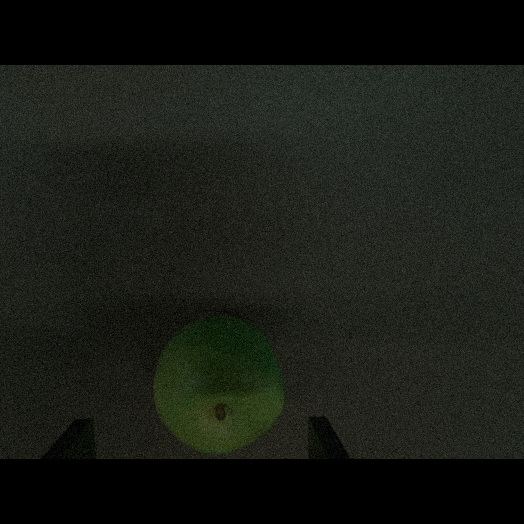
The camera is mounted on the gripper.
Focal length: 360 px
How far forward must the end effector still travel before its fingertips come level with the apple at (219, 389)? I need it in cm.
3.6
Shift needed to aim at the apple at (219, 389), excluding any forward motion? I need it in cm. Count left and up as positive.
[-0.8, 0.2]
